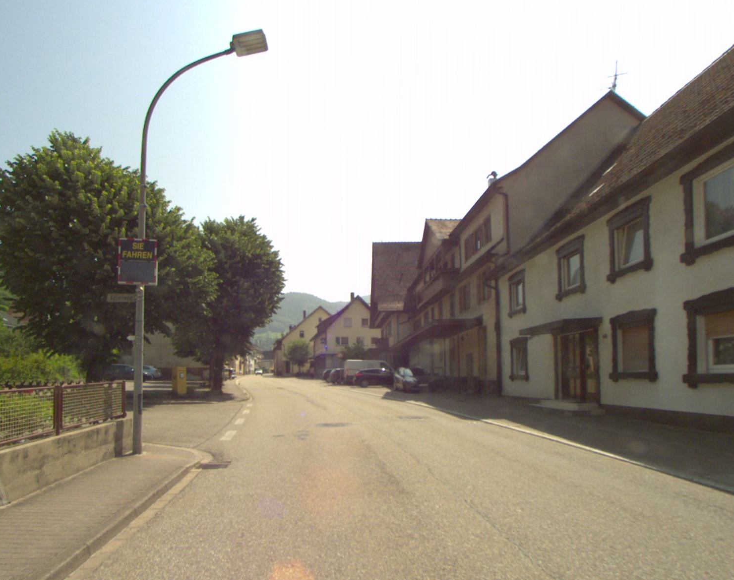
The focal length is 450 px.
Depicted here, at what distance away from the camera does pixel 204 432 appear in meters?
10.9

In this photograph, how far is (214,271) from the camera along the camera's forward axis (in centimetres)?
2175

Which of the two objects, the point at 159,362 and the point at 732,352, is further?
the point at 159,362

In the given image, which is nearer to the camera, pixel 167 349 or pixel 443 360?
pixel 443 360

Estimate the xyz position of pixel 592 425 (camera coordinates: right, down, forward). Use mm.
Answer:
(5627, 3474, 11617)

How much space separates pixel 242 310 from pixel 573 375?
15.0 metres

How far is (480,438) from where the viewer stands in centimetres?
1033

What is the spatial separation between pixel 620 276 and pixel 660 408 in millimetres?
3425

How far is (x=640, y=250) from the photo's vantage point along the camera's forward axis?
41.5ft

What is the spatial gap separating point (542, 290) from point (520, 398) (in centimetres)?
453

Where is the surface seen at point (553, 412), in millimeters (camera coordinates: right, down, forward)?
(5498, 3689, 13657)

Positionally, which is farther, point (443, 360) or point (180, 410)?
point (443, 360)

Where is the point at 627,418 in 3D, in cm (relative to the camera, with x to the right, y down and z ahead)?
(651, 332, 1174)

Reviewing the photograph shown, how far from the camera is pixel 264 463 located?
24.0 feet

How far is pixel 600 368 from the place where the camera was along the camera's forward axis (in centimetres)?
1307

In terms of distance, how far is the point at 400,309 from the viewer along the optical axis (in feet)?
140

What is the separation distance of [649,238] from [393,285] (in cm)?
3421

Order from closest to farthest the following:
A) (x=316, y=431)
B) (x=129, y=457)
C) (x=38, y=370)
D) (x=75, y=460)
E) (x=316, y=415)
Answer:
1. (x=75, y=460)
2. (x=129, y=457)
3. (x=316, y=431)
4. (x=316, y=415)
5. (x=38, y=370)

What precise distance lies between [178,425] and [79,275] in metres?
6.95

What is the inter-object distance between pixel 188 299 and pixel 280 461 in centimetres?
1166

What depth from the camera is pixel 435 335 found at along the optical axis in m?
27.4

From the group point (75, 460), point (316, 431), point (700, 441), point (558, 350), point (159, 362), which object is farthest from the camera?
point (159, 362)

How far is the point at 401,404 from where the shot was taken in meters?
19.8
